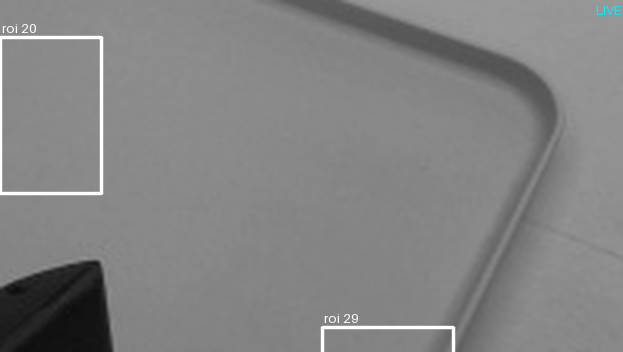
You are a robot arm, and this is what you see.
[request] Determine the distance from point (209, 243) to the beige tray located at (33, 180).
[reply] 7.7cm.
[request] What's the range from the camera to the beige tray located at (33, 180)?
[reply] 27.8cm.
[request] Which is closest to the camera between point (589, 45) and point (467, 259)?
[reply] Point (467, 259).
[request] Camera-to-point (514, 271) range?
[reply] 24.0cm.
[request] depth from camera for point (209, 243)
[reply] 25.5cm.
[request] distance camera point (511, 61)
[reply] 29.0cm.
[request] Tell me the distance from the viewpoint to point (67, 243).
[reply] 25.9cm.
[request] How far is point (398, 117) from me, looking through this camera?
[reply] 28.6cm.
